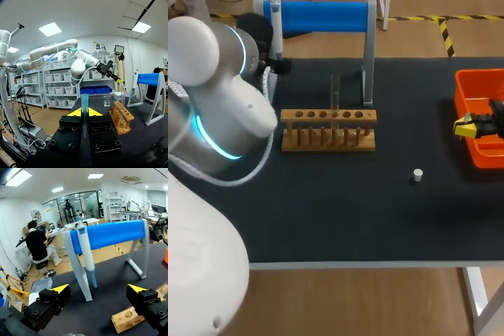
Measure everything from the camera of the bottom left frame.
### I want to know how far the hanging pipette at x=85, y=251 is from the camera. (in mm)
199 mm

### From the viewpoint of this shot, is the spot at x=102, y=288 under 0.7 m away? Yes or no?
yes

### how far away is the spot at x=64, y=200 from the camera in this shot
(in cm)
452 cm

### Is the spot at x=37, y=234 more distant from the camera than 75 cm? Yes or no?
yes

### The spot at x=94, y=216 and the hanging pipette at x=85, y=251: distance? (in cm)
584 cm

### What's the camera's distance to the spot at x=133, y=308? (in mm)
149 mm

